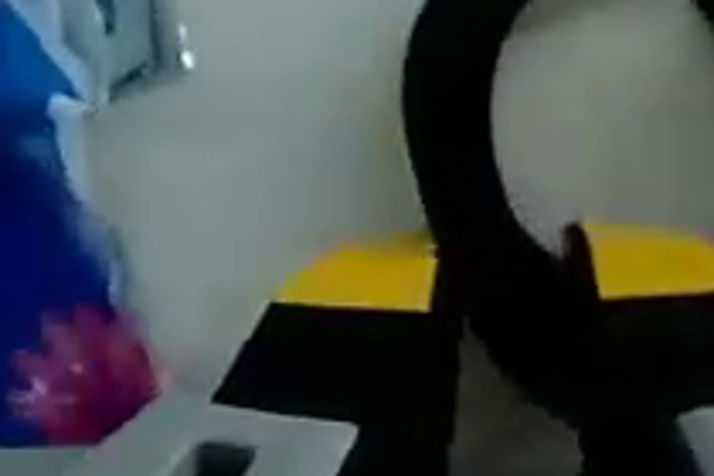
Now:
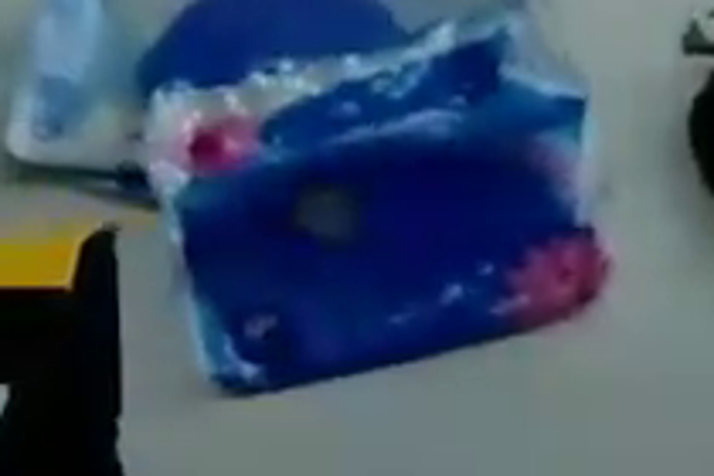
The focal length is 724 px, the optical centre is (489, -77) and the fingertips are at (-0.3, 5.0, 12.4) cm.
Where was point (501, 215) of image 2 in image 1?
out of view
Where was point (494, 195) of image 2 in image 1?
out of view
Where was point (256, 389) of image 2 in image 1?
out of view
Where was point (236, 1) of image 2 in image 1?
out of view
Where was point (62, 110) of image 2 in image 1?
out of view
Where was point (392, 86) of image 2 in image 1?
out of view
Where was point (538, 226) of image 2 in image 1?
[57, 280]
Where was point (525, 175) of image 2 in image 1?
[26, 187]
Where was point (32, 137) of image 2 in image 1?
out of view
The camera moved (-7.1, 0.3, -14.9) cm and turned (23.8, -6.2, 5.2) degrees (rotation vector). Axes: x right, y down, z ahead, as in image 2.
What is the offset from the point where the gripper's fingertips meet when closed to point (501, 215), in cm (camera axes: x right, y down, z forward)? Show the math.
Match in image 1: out of view, so can't triangulate
Depth ≈ 21.3 cm
Right of the camera ≈ 0.4 cm
Down from the camera ≈ 9.1 cm
From the fingertips = (right, down, depth) - fingertips = (0.4, 9.1, 21.3) - (-0.3, 5.0, 12.4) = (0.7, 4.1, 8.9) cm
Would closing now pinch that exact spot? no
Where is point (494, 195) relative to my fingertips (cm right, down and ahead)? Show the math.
Match in image 1: out of view, so can't triangulate
Depth ≈ 21.5 cm
Right of the camera ≈ 0.2 cm
Down from the camera ≈ 8.5 cm
From the fingertips = (right, down, depth) - fingertips = (0.2, 8.5, 21.5) - (-0.3, 5.0, 12.4) = (0.5, 3.5, 9.1) cm
Would closing now pinch that exact spot? no
